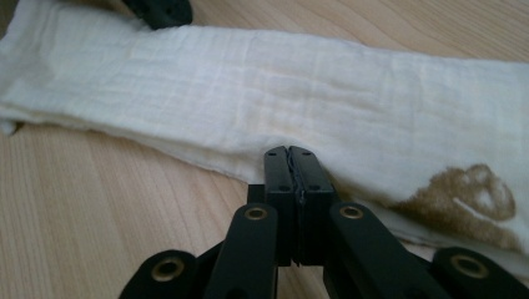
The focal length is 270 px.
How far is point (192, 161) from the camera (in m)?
0.124
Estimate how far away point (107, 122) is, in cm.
11.6
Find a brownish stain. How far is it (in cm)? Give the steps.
Position in the image: (465, 201)
Edges: (455, 232), (475, 164)
Size in the image = √((475 − 455)² + (232 − 164)²) = 71 px
Physical size ≈ 2.3 cm
Depth = focal length × physical size / size in the image = 270 × 2.3 / 71 = 8.7 cm
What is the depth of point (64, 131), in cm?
14.3
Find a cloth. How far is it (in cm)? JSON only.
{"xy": [408, 120], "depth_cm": 9.4}
